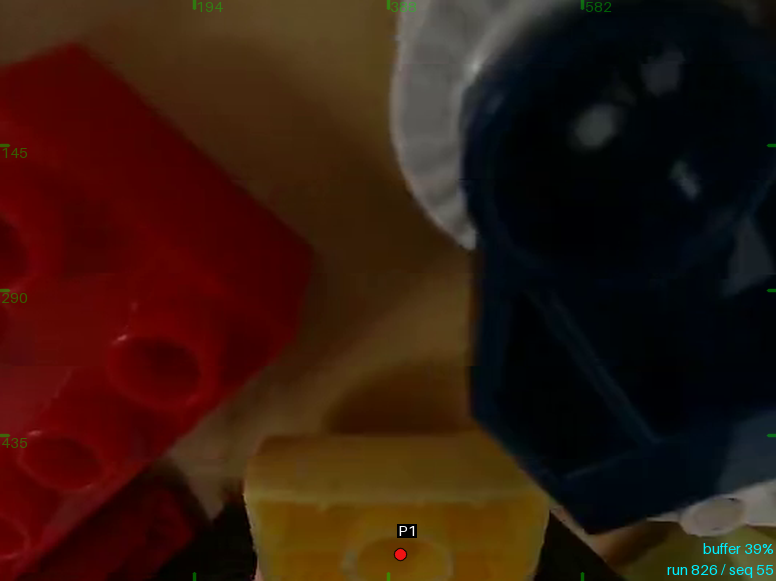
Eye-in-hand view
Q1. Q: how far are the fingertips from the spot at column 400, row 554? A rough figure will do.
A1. About 1 in

